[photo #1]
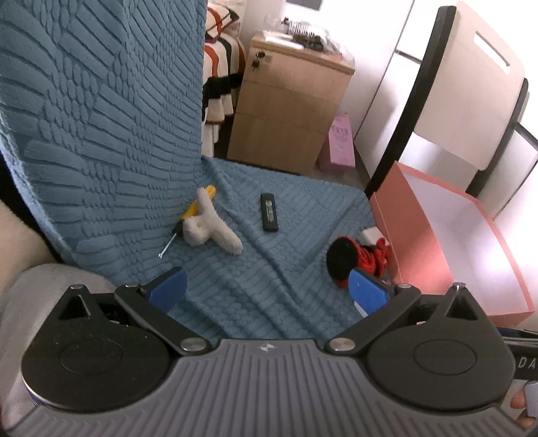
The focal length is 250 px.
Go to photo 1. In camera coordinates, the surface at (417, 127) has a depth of 444 mm.
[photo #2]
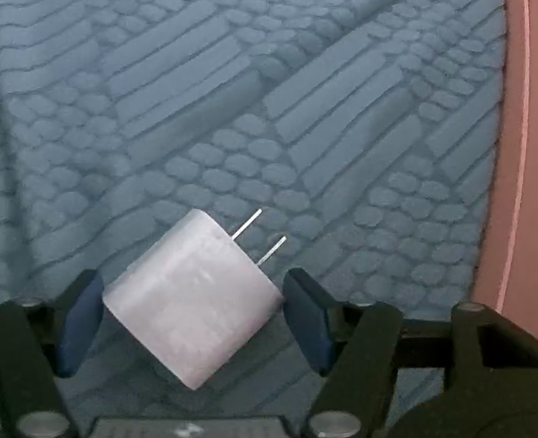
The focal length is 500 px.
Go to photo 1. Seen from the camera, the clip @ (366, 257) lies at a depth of 340 mm.
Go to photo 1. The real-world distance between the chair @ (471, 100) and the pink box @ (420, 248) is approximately 378 mm.
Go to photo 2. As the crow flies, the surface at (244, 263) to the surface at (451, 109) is 141 mm.
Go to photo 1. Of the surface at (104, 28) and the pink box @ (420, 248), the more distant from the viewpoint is the pink box @ (420, 248).
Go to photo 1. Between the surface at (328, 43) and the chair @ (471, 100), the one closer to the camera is the chair @ (471, 100).
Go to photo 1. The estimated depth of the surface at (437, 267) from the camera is 286 mm.
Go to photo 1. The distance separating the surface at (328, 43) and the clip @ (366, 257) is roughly 1018 mm.
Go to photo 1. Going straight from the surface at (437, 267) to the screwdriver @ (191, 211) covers 380 mm.
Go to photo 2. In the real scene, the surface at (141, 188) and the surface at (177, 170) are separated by 17 mm, point to point.
